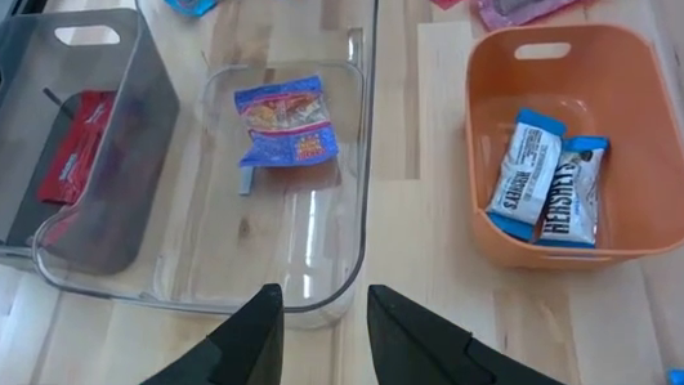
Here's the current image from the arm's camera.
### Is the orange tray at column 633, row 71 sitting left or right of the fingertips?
right

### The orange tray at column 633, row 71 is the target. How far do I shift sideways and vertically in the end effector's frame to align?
right by 20.3 cm, then up by 6.0 cm

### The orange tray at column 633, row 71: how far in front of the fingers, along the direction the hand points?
17.9 cm

